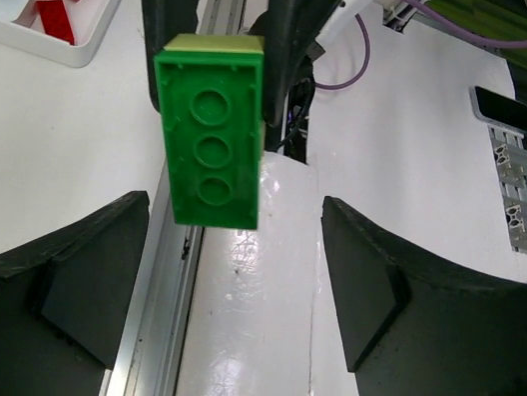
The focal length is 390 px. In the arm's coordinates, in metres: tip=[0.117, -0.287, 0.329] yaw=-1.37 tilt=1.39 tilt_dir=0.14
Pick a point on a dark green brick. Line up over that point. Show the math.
Dark green brick: at (211, 141)
Spot straight below the gripper: (232, 203)
Offset right in the picture ≈ -0.015 m
Offset up in the picture ≈ 0.011 m
Picture right, in the arm's axes = (cos(yaw), sin(yaw)) = (cos(-1.37), sin(-1.37)) = (0.199, -0.980)
Picture up, in the arm's axes = (-sin(yaw), cos(yaw)) = (0.980, 0.199)
Move = offset right × picture right + offset up × picture up = -0.015 × (0.199, -0.980) + 0.011 × (0.980, 0.199) = (0.008, 0.017) m
Target = tip + move = (0.117, -0.287) + (0.008, 0.017) = (0.125, -0.270) m
Length of the move = √(0.008² + 0.017²) = 0.019 m
Lined up before moving (within 0.02 m)? 0.019 < 0.02, so yes
